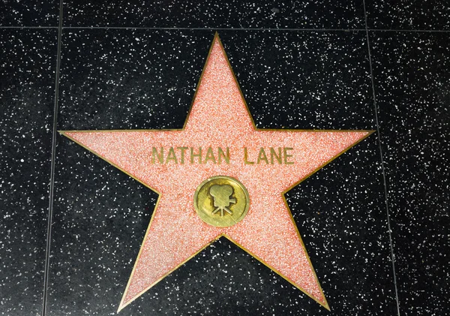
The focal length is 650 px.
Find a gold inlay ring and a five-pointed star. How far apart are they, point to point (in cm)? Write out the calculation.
Gold inlay ring: pixel (221, 201), depth ≈ 180.7 cm
Five-pointed star: pixel (183, 180), depth ≈ 181.9 cm
Gap across the image ≈ 12.2 cm
Depth gap = 181.9 - 180.7 = 1.2 cm
Distance = √(gap across the image² + depth gap²) = √(12.2² + 1.2²) = 12.3 cm
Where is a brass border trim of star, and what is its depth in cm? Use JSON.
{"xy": [222, 234], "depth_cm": 180.4}
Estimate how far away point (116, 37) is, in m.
1.923
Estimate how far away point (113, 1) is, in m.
1.947
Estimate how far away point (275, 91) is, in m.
1.908
